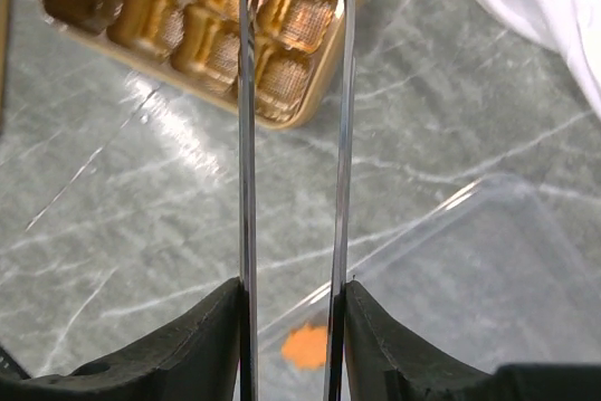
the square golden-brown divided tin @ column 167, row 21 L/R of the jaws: left
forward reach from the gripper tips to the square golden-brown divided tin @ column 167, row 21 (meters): 0.22
